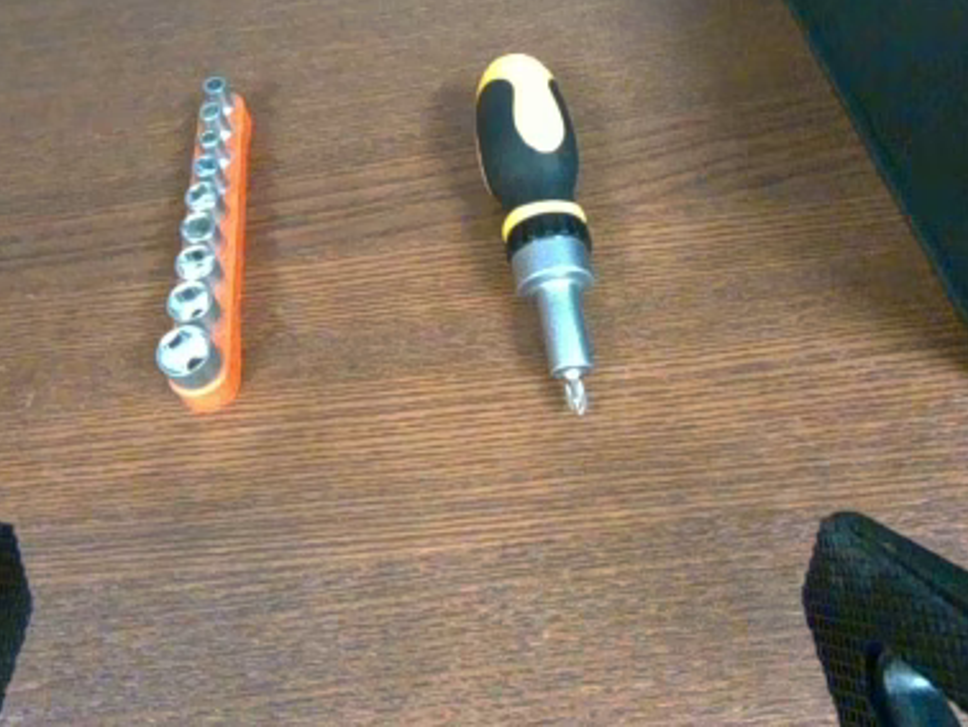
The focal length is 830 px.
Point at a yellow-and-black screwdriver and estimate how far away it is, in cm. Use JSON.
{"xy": [526, 126], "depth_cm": 24.8}
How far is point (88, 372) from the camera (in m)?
0.25
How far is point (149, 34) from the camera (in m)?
0.34
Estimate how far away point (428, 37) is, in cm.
32.0
